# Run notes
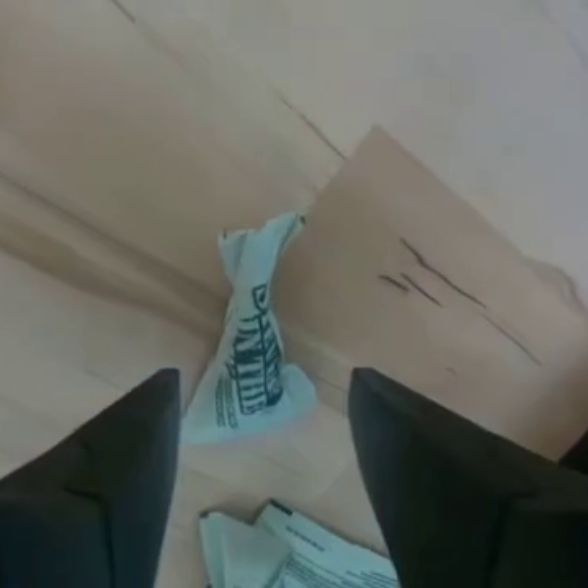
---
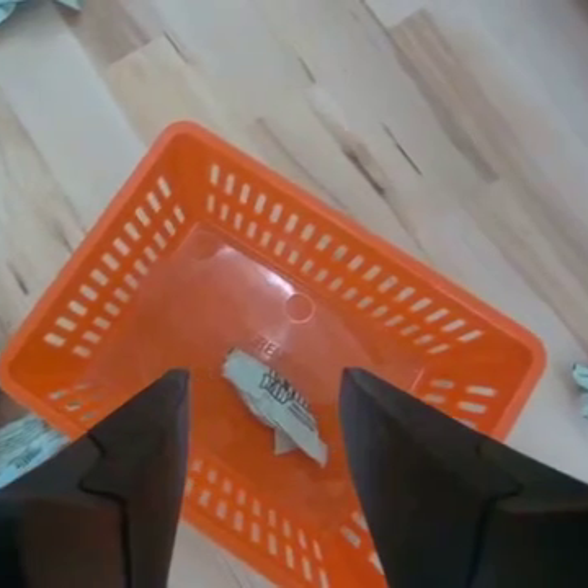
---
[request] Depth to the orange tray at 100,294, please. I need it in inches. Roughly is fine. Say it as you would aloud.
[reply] Eight inches.
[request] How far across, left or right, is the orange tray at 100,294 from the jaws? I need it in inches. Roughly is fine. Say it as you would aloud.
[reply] Two inches to the left.
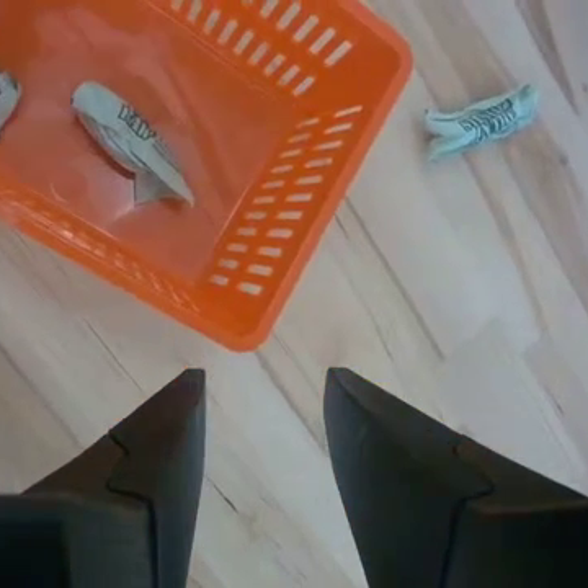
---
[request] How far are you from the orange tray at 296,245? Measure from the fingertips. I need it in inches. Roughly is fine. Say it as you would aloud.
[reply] Three inches.
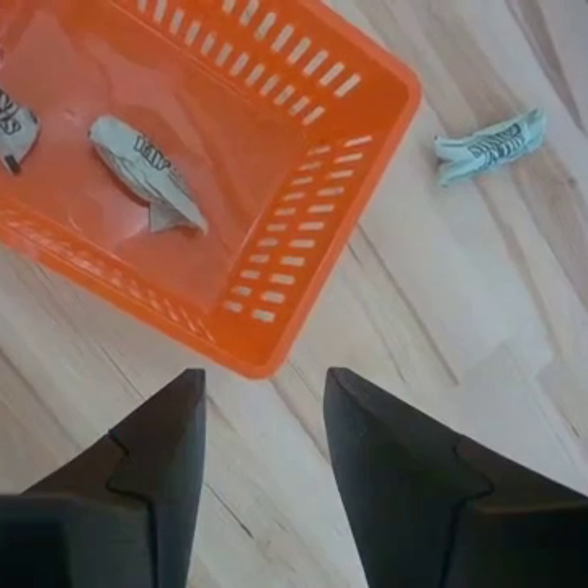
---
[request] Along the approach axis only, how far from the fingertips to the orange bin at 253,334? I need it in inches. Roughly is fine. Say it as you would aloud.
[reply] Three inches.
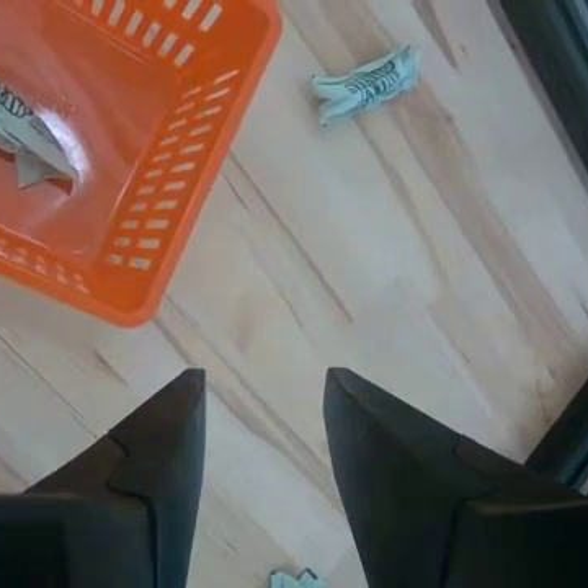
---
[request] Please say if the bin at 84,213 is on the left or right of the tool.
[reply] Left.
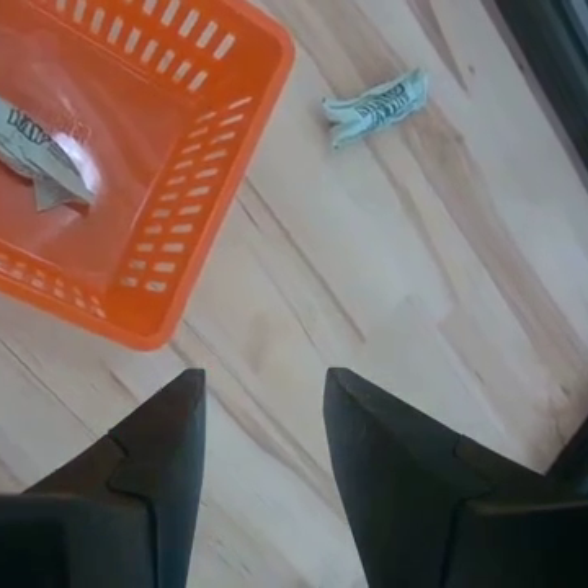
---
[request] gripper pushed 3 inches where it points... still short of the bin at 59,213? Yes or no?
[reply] Yes.
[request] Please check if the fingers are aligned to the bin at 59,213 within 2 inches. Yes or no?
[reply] No.
